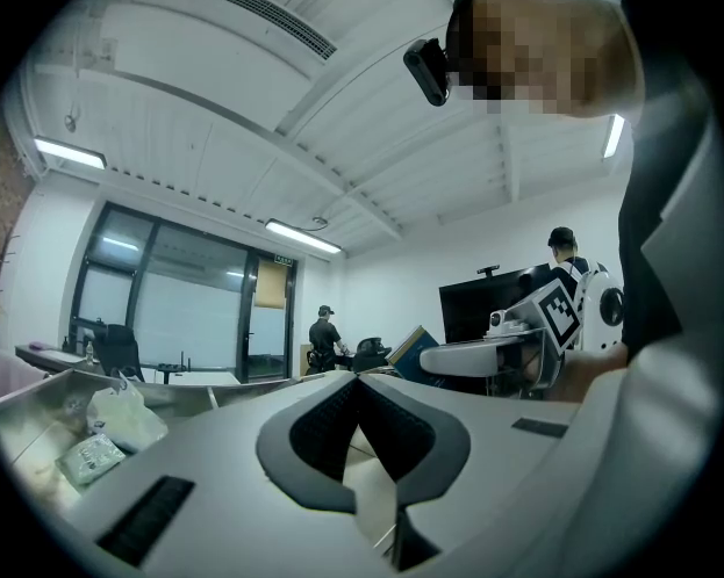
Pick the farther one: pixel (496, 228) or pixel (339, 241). Looks like pixel (339, 241).
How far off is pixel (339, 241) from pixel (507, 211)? Somewhere around 290 centimetres.
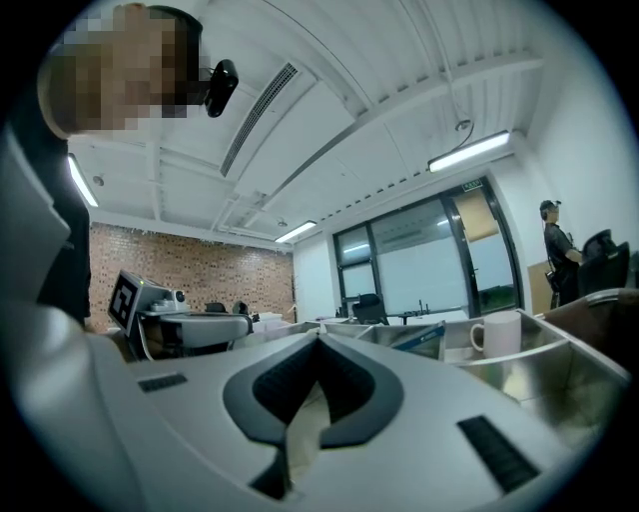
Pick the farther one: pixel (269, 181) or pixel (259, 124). Looks like pixel (269, 181).
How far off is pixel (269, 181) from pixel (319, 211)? Somewhere around 157 centimetres.
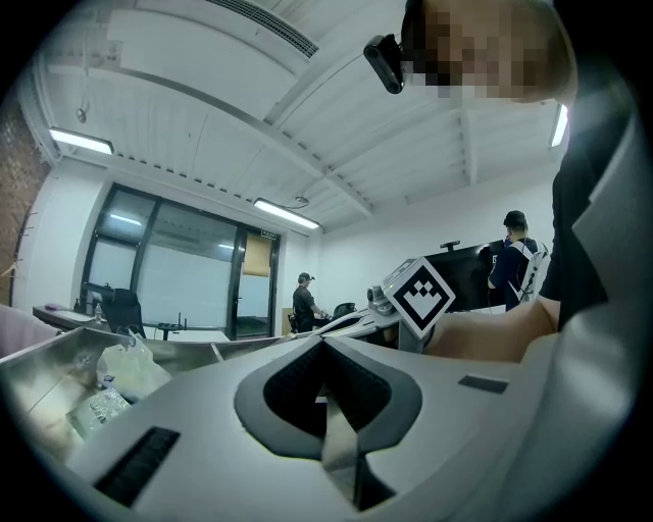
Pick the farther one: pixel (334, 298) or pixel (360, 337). Looks like pixel (334, 298).
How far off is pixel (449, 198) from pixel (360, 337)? Somewhere around 296 centimetres.
